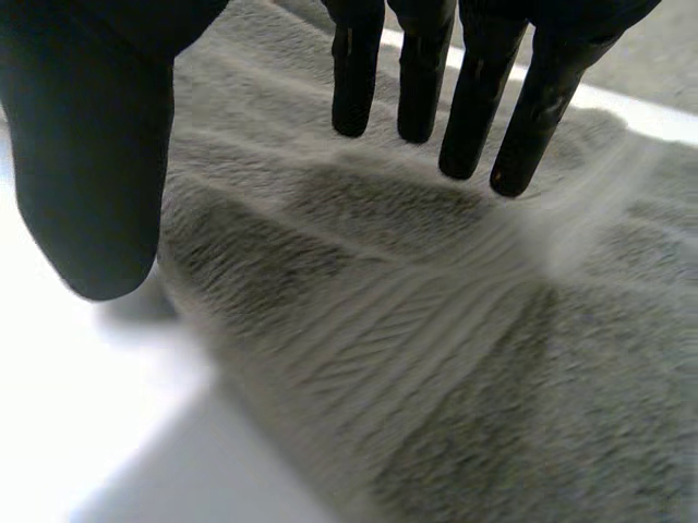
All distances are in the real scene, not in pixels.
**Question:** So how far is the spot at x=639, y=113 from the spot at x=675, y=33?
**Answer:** Looks like 14.5 cm.

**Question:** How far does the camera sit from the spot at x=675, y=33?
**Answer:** The depth is 51.4 cm.

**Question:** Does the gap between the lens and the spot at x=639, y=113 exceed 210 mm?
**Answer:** Yes.

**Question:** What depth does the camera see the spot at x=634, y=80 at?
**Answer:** That's 55.2 cm.

